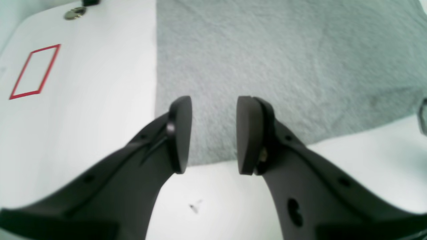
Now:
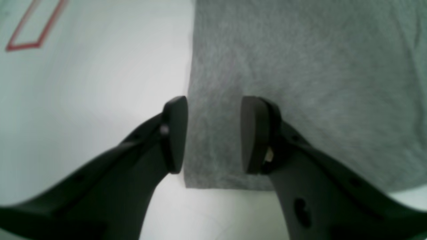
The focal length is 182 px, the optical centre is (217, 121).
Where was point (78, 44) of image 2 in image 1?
[70, 86]
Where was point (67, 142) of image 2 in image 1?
[66, 156]
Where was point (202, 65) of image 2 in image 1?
[165, 87]
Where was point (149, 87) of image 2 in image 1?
[127, 108]
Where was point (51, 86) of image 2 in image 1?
[50, 119]
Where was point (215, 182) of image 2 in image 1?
hidden
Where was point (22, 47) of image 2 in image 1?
[24, 94]
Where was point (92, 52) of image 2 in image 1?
[82, 91]
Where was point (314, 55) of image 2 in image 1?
[242, 69]
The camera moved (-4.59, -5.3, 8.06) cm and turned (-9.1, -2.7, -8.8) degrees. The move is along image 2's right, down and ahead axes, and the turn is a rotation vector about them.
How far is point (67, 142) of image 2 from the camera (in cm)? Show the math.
Same point in image 1: (66, 156)
Lens distortion: small
Without the rotation = (66, 156) rotated by (9.1, 2.7, 8.8) degrees = (80, 104)
Disparity in y = 104 - 142 = -38 px
Pixels from centre = 104 - 121 = -17 px
Depth = (focal length × move down - pixels from centre × move ahead) / disparity = (182 × (-5.3) - (-17) × 8.06) / (-38) = (-964.6 - (-137.02)) / (-38) = -827.58 / (-38) = 21.8 cm
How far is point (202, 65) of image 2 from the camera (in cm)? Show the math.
Same point in image 1: (165, 87)
Lens distortion: small
Without the rotation = (165, 87) rotated by (9.1, 2.7, 8.8) degrees = (180, 49)
Disparity in x = 180 - 202 = -22 px
Pixels from centre = 180 - 217 = -37 px
Depth = (focal length × move right - pixels from centre × move ahead) / disparity = (182 × (-4.59) - (-37) × 8.06) / (-22) = (-835.38 - (-298.22)) / (-22) = -537.16 / (-22) = 24.4 cm
